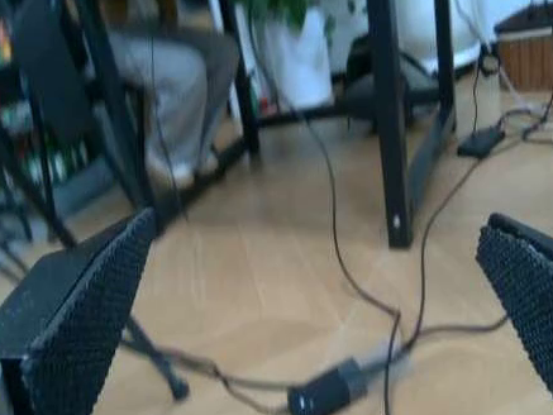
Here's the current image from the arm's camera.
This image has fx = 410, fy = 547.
Question: Which is further into the scene, the point at 503,3 or the point at 547,138?
A. the point at 503,3
B. the point at 547,138
Answer: A. the point at 503,3

Question: If I'm looking through this camera, how far away is the point at 70,122?
A. 4.3 ft
B. 21.4 ft
C. 12.6 ft
D. 7.4 ft
Answer: A. 4.3 ft

Question: what is distance of the point at 458,0 to the camera
A. 6.5 ft
B. 11.3 ft
Answer: A. 6.5 ft

Question: Does the point at 501,141 or the point at 239,151 sit farther from the camera?
A. the point at 501,141
B. the point at 239,151
Answer: B. the point at 239,151

Question: Tell me the distance from the viewpoint to the point at 508,168.
A. 2.2 ft
B. 0.7 ft
C. 3.8 ft
D. 1.3 ft
Answer: C. 3.8 ft

